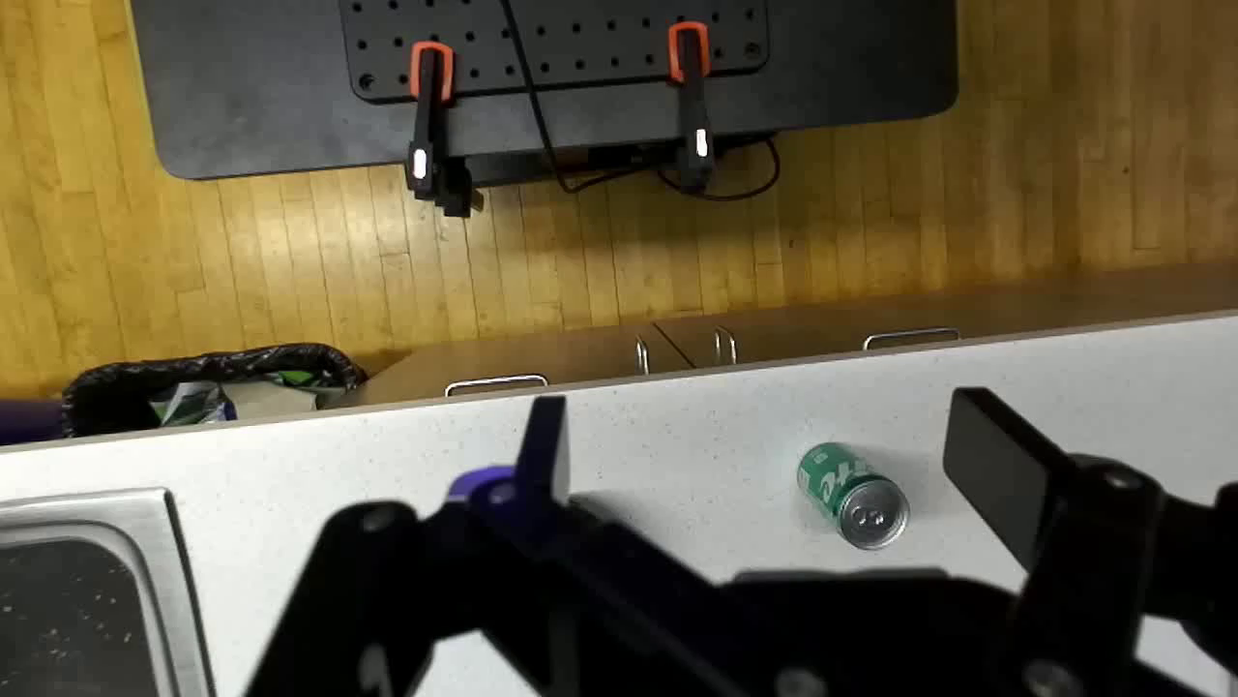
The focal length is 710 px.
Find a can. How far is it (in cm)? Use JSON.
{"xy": [842, 494], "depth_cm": 53.6}
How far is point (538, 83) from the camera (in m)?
0.524
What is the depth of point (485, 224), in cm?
142.4
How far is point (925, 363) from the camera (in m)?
0.631
